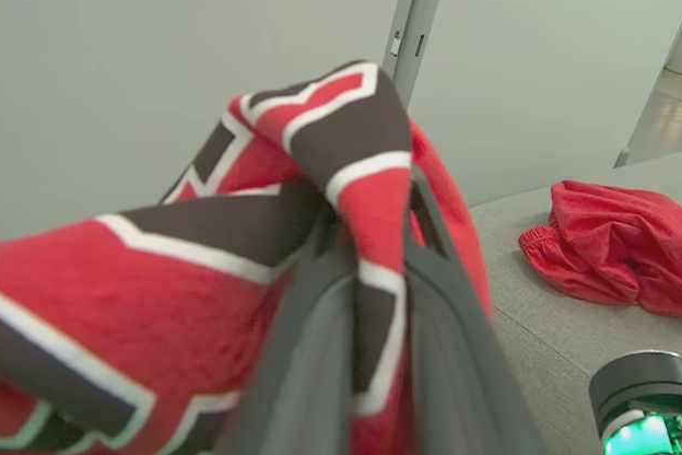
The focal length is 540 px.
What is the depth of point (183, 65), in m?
0.58
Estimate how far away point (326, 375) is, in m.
0.06
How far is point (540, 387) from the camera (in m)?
0.45
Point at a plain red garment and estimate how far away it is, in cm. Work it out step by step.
Position in the image: (622, 251)
Edges: (610, 303), (632, 189)
Size in the image = sqrt((632 - 610)**2 + (303 - 189)**2) = 116 px
Actual size ~ 11.2 cm
Depth = focal length * actual size / size in the image = 540 * 11.2 / 116 = 52.1 cm
